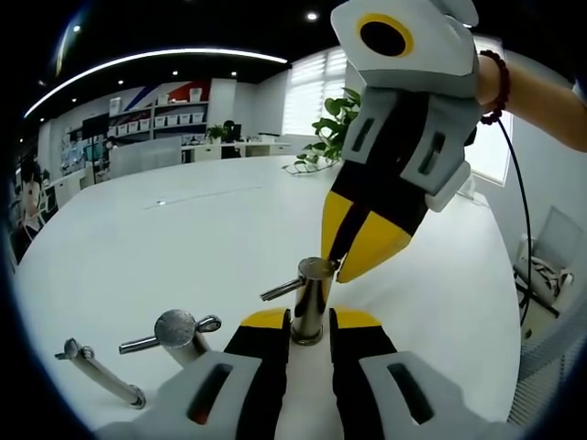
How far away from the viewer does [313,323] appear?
0.361ft

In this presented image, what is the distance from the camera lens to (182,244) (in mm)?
211

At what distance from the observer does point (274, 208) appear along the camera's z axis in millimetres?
347

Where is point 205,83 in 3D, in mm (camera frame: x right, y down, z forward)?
(-2534, -3537, 3457)

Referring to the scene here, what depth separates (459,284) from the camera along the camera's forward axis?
18.0cm

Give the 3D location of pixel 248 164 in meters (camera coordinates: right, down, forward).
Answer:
(-0.250, -0.255, 0.780)

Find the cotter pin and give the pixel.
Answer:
(280, 290)

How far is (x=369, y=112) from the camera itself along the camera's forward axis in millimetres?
104

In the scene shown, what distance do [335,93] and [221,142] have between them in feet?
6.681

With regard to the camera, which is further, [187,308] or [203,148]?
[203,148]

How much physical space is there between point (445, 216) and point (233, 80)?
18.204ft

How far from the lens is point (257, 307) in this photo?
0.146 m

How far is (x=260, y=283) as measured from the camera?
0.567ft

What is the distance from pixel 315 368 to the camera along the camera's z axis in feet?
0.335

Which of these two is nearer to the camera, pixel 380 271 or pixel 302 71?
pixel 380 271

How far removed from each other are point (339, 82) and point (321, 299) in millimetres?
3391

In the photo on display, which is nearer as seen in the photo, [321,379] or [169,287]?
[321,379]

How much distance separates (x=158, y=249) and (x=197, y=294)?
10.5cm
